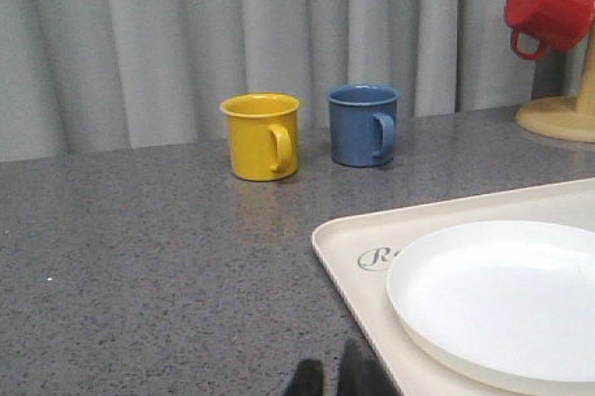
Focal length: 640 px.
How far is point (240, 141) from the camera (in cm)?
61.3
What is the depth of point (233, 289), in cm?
44.6
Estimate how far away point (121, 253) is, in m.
0.498
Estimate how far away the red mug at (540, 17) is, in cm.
64.0
